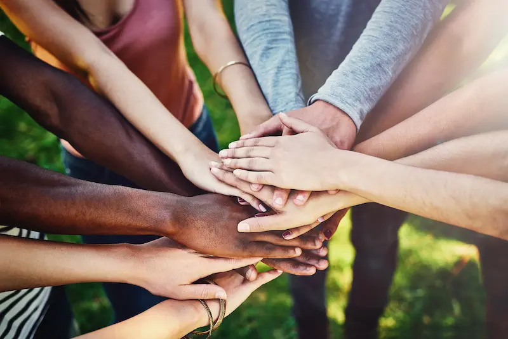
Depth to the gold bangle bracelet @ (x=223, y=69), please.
32.4 inches
